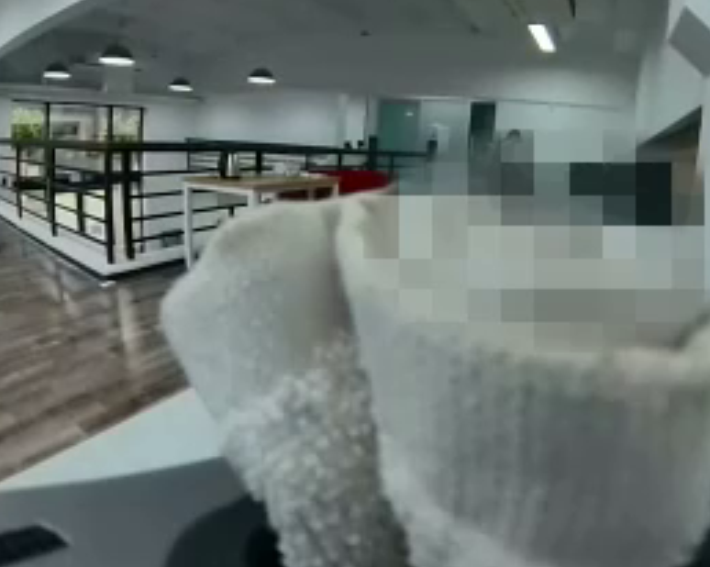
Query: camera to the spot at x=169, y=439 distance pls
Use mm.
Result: about 468mm
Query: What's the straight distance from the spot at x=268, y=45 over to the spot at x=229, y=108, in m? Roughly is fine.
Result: about 1.01m
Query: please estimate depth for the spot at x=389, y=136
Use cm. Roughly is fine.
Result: about 529cm
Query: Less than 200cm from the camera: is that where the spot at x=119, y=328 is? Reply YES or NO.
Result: NO
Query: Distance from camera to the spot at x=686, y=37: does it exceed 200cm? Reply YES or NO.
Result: NO
